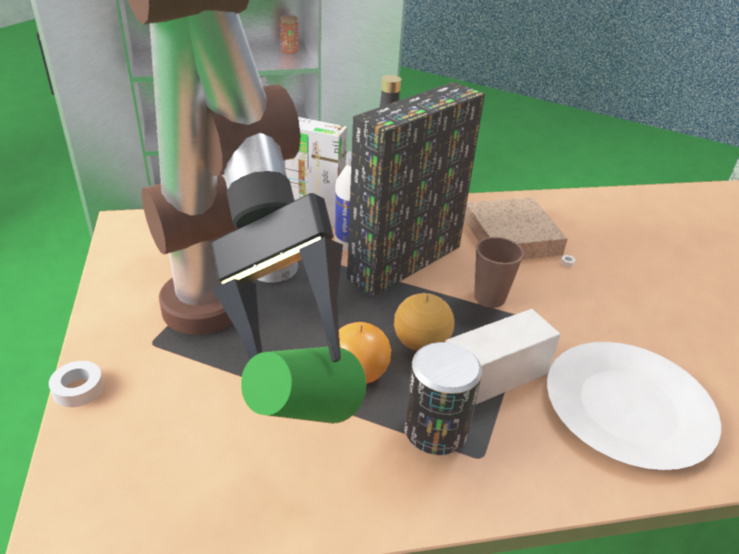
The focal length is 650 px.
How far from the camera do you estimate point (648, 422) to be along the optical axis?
772mm

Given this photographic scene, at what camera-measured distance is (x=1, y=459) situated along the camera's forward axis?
4.785 ft

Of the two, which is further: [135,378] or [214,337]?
[214,337]

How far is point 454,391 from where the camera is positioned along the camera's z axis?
0.657 metres

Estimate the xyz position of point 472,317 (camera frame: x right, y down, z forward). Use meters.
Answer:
(0.146, 0.057, 0.915)

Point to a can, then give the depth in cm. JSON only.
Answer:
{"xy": [442, 398], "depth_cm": 66.3}

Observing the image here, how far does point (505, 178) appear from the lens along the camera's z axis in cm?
263.5

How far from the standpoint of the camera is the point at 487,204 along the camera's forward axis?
3.614 ft

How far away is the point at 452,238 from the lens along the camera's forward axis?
3.348ft

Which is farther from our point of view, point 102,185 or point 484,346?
point 102,185

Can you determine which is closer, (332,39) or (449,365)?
(449,365)

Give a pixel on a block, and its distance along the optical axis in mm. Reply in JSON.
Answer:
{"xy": [511, 352], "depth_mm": 761}

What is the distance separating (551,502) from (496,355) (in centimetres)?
17.0

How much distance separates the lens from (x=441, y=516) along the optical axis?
0.663 m

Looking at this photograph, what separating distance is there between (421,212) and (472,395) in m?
0.331

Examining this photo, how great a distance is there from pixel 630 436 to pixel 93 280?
2.460 feet

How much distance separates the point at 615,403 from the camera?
793mm

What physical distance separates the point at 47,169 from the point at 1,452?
54.26 inches

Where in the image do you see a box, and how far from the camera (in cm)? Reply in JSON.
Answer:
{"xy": [410, 183], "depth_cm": 87.0}

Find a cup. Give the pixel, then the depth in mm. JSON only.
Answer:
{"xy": [493, 273], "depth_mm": 889}

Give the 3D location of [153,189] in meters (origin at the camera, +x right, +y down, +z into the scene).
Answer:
(-0.254, -0.103, 0.761)
